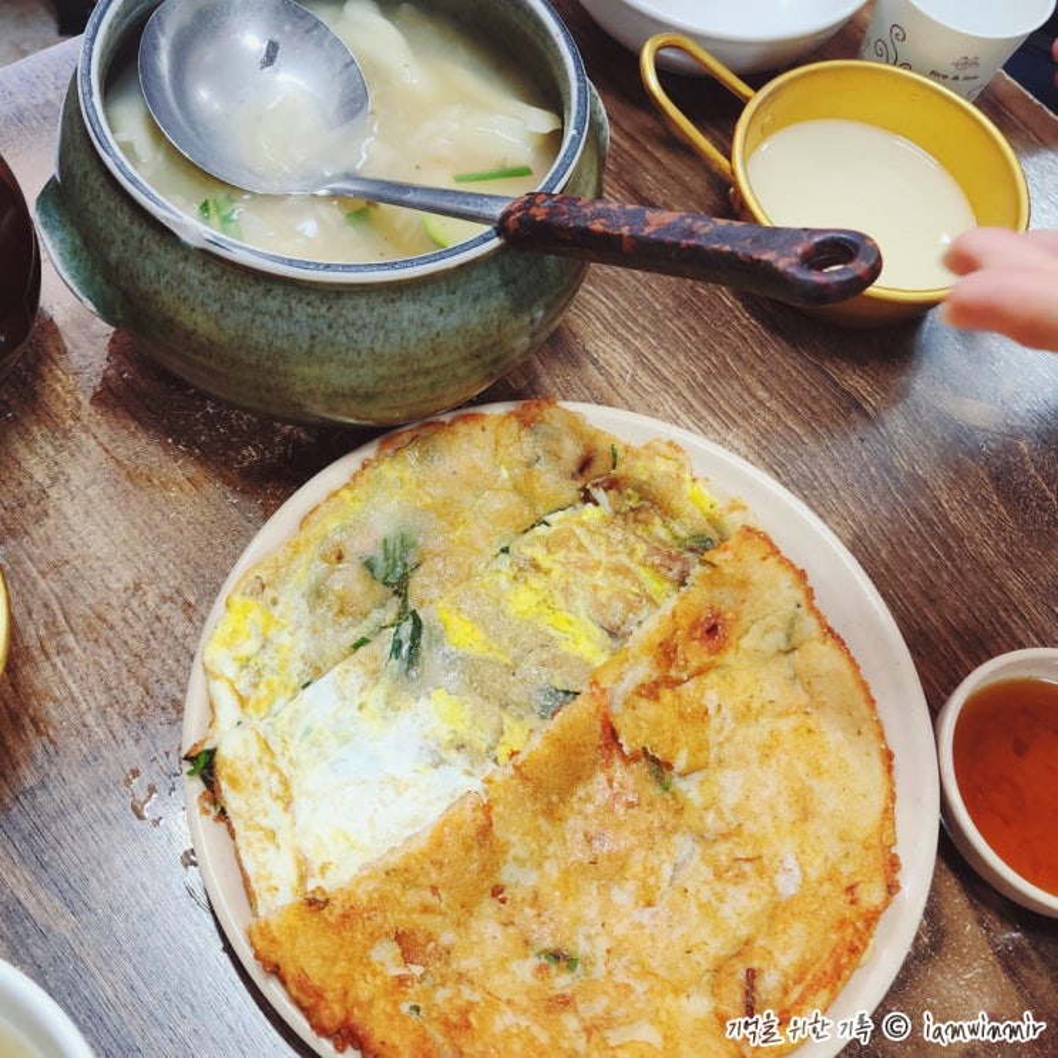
Question: The ladle handle, the yellow bowl at (862, 104): bigger?
Answer: yellow bowl

Question: Determine the physical width of the yellow bowl at (862, 104). Report lengths in centimeters. Roughly is fine.
Answer: 10

Question: Which is farther from the spot the photo was taken from, the yellow bowl at (862, 104) or the egg on pancake at (432, 632)?
Answer: yellow bowl

Question: Tell which is farther away: the milky liquid in yellow bowl at (863, 192) or the ladle handle.
Answer: milky liquid in yellow bowl

Question: Looking at this picture, how long is the milky liquid in yellow bowl at (863, 192)? Report lengths in centimeters. Roughly is fine.
Answer: 9

